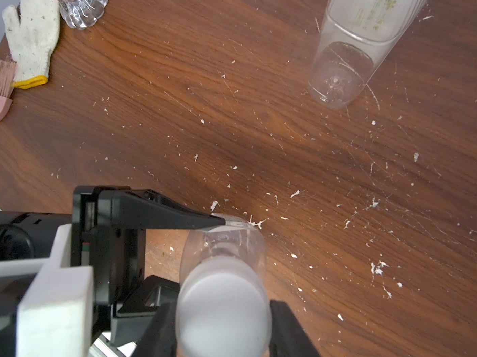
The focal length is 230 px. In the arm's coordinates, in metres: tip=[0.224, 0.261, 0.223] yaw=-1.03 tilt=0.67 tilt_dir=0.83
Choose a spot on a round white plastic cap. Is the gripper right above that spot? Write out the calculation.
Round white plastic cap: at (223, 318)
Spot straight below the gripper: (214, 315)
Gap right in the picture ≈ 0.007 m
Gap up in the picture ≈ 0.003 m
Picture right, in the arm's axes = (cos(yaw), sin(yaw)) = (cos(-1.03), sin(-1.03)) = (0.515, -0.857)
Picture up, in the arm's axes = (-sin(yaw), cos(yaw)) = (0.857, 0.515)
Move = gap right × picture right + gap up × picture up = 0.007 × (0.515, -0.857) + 0.003 × (0.857, 0.515) = (0.006, -0.004) m
Goal = tip + move = (0.224, 0.261) + (0.006, -0.004) = (0.230, 0.257) m
Length of the move = √(0.006² + (-0.004)²) = 0.007 m
Lined up (within 0.02 m)? 0.007 < 0.02, so yes
